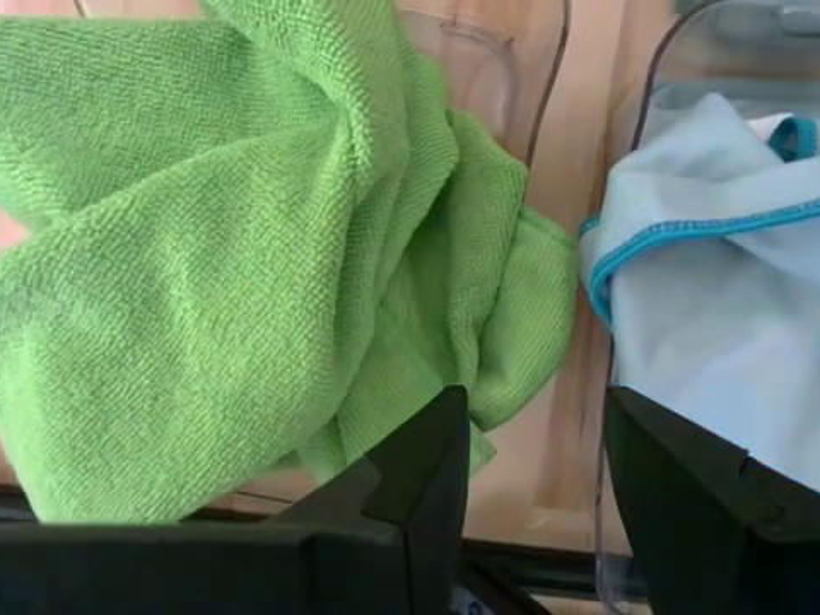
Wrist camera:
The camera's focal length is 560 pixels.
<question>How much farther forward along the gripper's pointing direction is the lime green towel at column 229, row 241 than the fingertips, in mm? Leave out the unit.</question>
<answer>52</answer>
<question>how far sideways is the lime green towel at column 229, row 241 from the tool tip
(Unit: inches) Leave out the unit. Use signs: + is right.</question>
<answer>-3.2</answer>
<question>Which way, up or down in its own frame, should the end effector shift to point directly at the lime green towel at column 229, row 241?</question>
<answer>up</answer>
